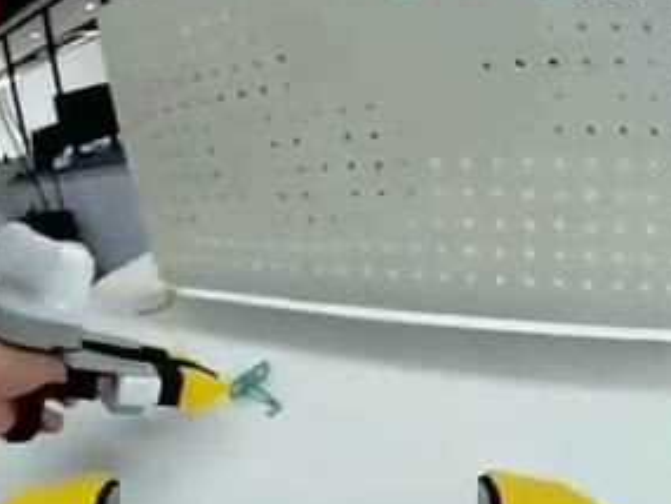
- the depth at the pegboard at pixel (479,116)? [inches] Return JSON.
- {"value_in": 14.5}
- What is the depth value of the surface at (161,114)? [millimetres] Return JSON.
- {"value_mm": 509}
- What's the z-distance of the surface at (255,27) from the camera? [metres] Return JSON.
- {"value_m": 0.419}
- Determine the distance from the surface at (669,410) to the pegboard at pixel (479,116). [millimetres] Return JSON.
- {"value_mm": 267}
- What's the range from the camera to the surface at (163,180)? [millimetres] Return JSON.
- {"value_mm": 545}
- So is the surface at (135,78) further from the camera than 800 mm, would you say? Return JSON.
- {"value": false}
